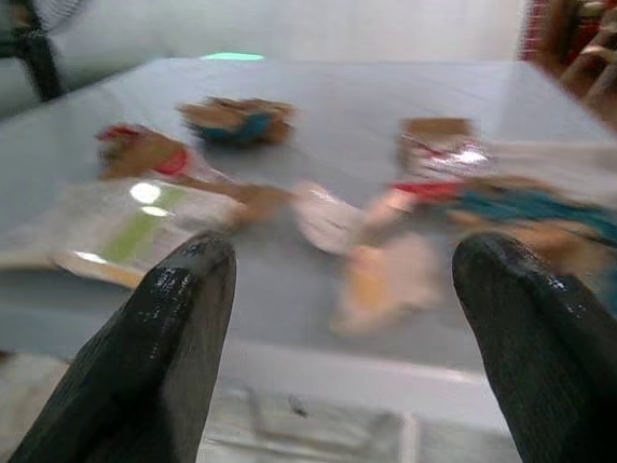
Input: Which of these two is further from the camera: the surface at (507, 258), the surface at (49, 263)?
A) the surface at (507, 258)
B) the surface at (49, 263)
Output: B)
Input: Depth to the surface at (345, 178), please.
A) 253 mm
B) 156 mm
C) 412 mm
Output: C)
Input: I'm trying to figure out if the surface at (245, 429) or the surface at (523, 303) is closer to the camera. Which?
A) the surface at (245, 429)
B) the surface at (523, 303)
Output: B)
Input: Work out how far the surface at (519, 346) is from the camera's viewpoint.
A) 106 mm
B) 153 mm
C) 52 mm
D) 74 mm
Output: D)
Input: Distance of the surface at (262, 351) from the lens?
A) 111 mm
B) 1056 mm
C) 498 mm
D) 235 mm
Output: D)
